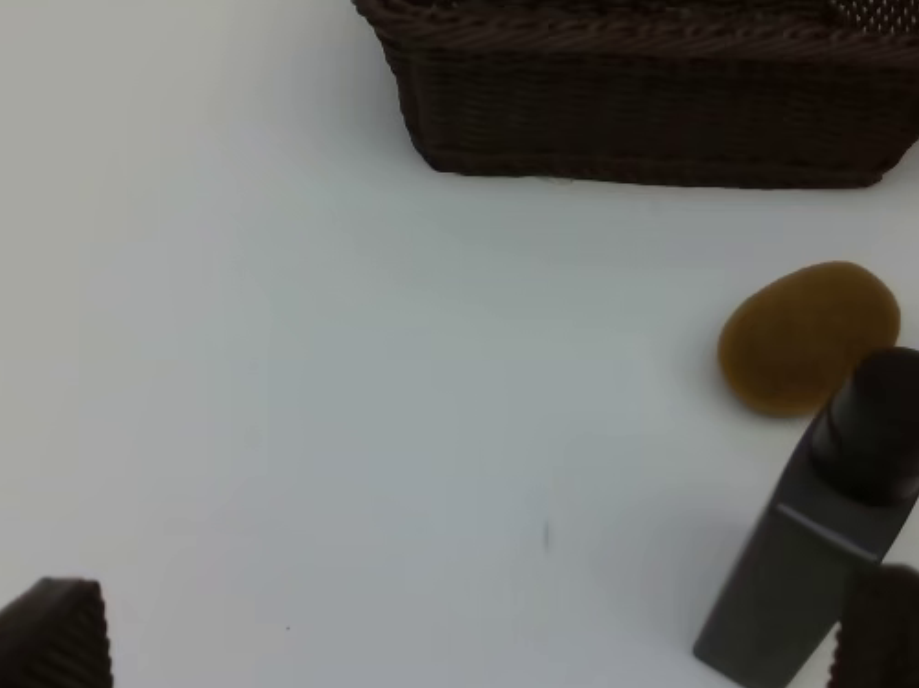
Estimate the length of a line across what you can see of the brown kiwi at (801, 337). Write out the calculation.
Real size ≈ 7.9 cm
Edge pixels: (734, 397), (872, 276)
Apparent size = √((872 - 734)² + (397 - 276)²) = 184 px
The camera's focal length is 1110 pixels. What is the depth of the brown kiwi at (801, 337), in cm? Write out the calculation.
Distance = focal length · real size / apparent size = 1110 · 7.9 / 184 = 47.7 cm
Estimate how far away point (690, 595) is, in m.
0.454
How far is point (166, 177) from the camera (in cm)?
60.5
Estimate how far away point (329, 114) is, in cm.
64.7
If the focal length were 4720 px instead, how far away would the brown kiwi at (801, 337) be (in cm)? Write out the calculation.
Distance = focal length · real size / apparent size = 4720 · 7.9 / 184 = 202.7 cm
